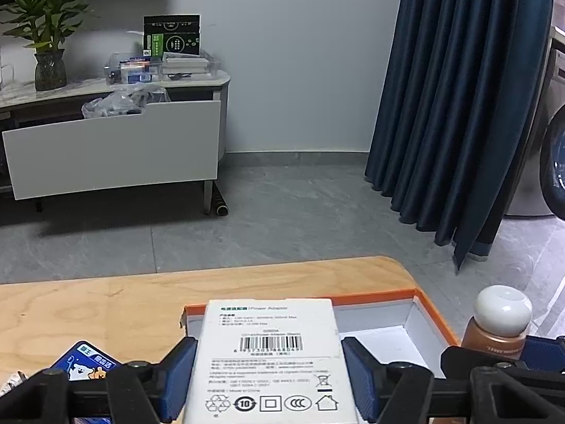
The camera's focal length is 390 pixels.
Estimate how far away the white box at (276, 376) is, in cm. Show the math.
True size ≈ 5.3 cm
Edges: (191, 375), (349, 377)
Apparent size = sqrt((349 - 191)^2 + (377 - 375)^2) = 158 px
Depth = focal length * true size / apparent size = 390 * 5.3 / 158 = 13.1 cm
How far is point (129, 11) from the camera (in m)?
1.105
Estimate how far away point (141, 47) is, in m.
1.201
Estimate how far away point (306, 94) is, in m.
1.499
